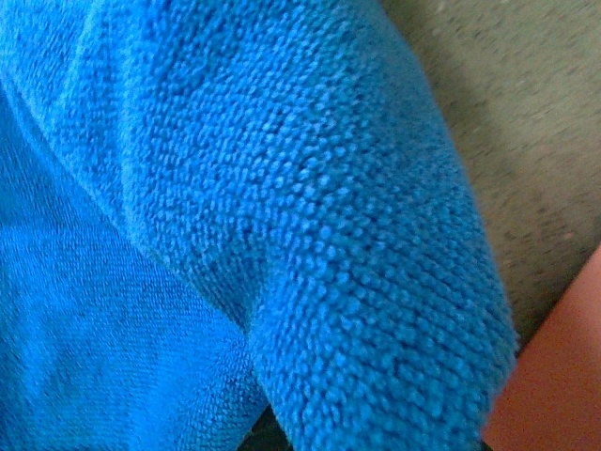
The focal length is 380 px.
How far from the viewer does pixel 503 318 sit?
6.7 cm

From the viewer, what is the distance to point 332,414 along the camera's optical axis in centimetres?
6.0

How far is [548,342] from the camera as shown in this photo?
14.4 cm

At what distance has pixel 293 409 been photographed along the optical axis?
6.0 centimetres

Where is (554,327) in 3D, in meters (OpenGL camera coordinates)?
(0.101, -0.039, -0.147)

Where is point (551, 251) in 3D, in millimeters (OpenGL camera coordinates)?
(113, -10, -167)

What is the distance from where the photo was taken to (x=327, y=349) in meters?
0.060

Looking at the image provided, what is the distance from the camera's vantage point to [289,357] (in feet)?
0.203

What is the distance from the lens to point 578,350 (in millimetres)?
131

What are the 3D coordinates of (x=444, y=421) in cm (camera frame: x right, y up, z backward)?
(2.2, -3.0, -5.8)

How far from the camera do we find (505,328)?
6.6cm

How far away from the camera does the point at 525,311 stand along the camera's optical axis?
0.166m

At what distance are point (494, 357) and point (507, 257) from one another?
124 millimetres
